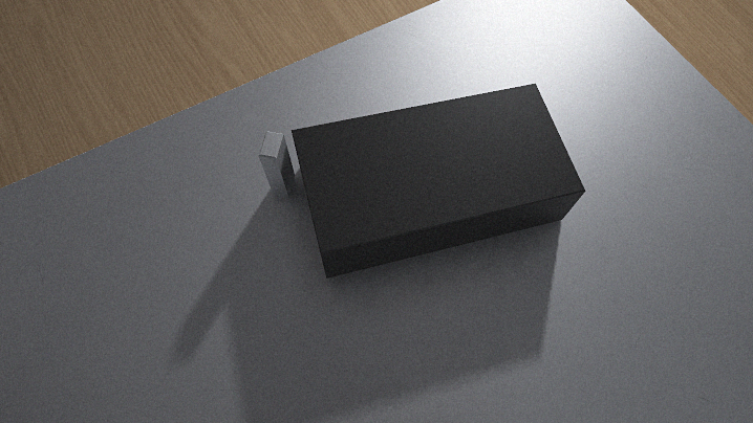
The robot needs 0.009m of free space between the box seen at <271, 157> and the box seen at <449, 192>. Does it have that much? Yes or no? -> no
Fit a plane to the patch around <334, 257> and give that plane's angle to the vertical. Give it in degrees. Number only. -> 0
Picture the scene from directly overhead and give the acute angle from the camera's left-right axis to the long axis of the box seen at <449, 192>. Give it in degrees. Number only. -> 15
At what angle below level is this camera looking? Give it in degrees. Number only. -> 65
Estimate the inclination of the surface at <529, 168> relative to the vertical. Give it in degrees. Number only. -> 90
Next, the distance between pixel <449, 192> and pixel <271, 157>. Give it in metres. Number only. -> 0.110
